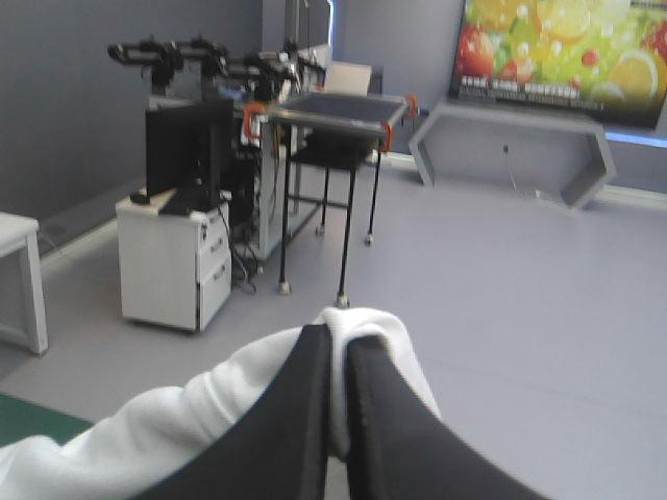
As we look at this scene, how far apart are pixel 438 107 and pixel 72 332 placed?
3462 millimetres

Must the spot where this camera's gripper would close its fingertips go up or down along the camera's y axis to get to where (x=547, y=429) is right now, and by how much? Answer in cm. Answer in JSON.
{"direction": "down", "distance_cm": 78.7}

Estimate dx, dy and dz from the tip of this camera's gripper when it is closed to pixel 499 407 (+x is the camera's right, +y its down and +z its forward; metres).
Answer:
(0.698, 0.732, 2.053)

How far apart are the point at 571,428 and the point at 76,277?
8.452ft

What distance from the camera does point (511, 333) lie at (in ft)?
8.90

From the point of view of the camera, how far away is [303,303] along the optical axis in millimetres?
2829

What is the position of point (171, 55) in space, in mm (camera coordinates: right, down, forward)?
(-883, -931, 2835)

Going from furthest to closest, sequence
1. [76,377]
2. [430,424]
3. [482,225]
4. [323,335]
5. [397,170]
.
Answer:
[397,170]
[482,225]
[76,377]
[323,335]
[430,424]

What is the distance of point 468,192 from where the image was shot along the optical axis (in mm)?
4843

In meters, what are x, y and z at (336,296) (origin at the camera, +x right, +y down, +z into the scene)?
(0.019, 0.405, 2.942)

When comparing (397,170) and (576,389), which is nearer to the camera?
(576,389)

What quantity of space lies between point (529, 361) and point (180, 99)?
7.596ft

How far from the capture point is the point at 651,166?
15.581 ft

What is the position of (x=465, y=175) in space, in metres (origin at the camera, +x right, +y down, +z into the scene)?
(1.274, -0.484, 4.958)

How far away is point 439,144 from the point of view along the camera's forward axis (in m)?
4.91

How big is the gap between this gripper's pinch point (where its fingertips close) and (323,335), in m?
0.02

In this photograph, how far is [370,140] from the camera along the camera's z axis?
271.1cm

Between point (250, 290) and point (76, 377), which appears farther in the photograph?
point (250, 290)

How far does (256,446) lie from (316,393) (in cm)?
1.8

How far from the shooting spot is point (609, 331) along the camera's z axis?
9.272ft

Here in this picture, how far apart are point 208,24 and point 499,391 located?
135.23 inches

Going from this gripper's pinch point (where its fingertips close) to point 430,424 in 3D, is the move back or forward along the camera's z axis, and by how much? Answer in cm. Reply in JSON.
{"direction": "back", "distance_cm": 4.4}

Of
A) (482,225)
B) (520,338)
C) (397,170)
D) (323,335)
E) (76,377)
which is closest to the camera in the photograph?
(323,335)

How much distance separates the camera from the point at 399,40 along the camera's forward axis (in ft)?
15.99

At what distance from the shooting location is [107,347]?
7.715 ft

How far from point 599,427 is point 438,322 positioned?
0.87 metres

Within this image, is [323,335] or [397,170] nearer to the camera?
[323,335]
